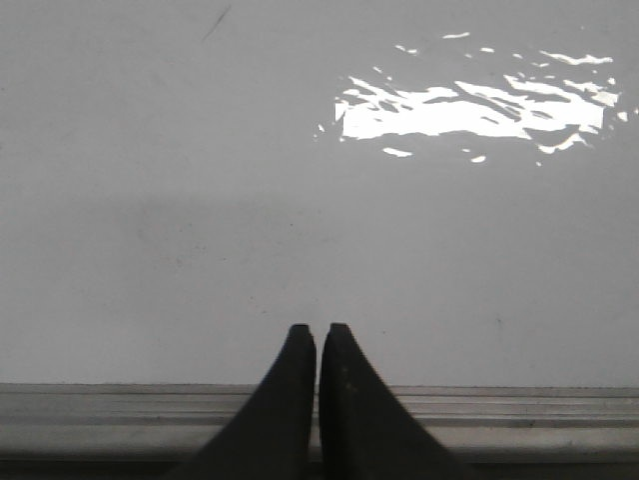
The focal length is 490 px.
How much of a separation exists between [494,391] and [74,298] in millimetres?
139

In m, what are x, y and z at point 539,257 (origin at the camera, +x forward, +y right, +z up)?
(0.171, 0.076, -0.013)

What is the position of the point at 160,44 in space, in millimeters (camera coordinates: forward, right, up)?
(181, -58, 64)

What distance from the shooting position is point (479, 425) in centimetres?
15.1

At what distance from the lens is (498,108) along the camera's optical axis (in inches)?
7.03

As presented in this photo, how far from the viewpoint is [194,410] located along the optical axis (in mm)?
154

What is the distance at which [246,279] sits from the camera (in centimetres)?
16.5

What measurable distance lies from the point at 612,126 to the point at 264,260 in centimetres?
13.4

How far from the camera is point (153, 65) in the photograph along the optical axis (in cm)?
17.9

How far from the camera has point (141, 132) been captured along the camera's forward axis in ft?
0.57

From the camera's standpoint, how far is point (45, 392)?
158 mm

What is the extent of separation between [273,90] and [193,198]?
0.155 feet

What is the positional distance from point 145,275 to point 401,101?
0.11m

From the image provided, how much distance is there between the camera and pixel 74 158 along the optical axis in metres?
0.17

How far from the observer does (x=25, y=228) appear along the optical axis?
0.16 meters

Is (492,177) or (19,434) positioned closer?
(19,434)

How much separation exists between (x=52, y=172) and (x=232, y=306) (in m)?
0.08

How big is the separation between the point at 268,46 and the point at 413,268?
3.75 inches

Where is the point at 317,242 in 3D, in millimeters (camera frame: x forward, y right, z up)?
(167, -1, -8)

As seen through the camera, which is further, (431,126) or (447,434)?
(431,126)
